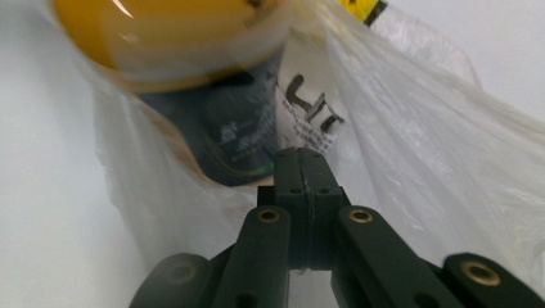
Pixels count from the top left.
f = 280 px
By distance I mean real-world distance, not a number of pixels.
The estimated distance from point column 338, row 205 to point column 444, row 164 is 13cm.
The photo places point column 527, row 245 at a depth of 15cm.
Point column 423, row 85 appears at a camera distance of 20cm.
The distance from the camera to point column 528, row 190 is 17cm.
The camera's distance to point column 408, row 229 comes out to 16cm.
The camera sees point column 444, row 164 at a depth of 18cm.
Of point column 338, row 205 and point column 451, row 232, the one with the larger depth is point column 451, row 232.
